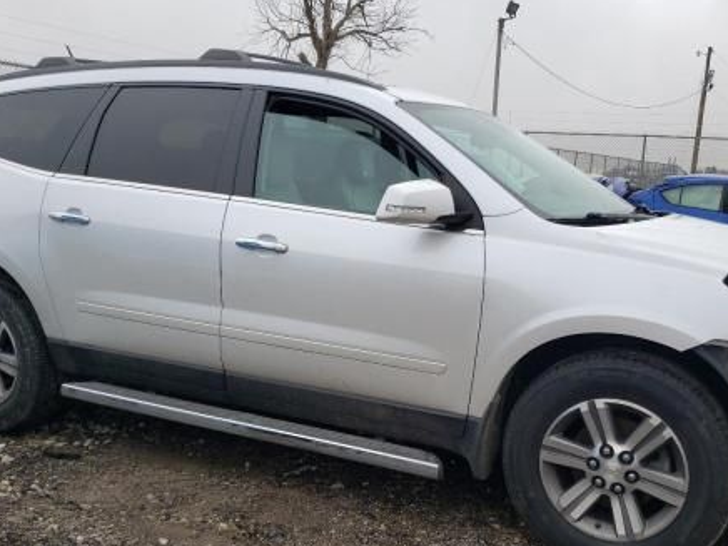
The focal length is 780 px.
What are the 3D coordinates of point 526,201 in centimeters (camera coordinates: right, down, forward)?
(65, -28, 308)

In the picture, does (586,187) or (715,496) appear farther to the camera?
(586,187)

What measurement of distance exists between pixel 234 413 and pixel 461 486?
44.1 inches

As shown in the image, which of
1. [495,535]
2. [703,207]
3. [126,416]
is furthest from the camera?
[703,207]

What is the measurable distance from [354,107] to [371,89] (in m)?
0.12

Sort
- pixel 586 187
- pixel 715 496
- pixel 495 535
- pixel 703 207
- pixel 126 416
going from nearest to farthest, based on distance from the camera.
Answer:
1. pixel 715 496
2. pixel 495 535
3. pixel 586 187
4. pixel 126 416
5. pixel 703 207

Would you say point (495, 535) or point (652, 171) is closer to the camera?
point (495, 535)

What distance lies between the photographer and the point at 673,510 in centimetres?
272

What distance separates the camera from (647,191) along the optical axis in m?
13.4

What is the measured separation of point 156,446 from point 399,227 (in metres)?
1.91

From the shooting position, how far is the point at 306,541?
308 cm

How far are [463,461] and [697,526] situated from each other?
1352mm

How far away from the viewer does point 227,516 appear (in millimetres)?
3269

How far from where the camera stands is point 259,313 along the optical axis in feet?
10.8

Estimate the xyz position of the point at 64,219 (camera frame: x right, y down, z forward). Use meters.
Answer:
(-1.40, -0.25, 3.72)

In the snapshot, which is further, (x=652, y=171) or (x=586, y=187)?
(x=652, y=171)

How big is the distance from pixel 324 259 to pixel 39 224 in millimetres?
1550

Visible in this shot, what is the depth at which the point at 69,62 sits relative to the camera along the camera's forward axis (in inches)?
169

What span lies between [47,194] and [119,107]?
0.54 m

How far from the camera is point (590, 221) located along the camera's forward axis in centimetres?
317

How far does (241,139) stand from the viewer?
349 centimetres

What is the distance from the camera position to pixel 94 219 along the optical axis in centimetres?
365

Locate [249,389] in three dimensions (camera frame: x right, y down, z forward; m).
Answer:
(-0.50, 0.52, 3.42)
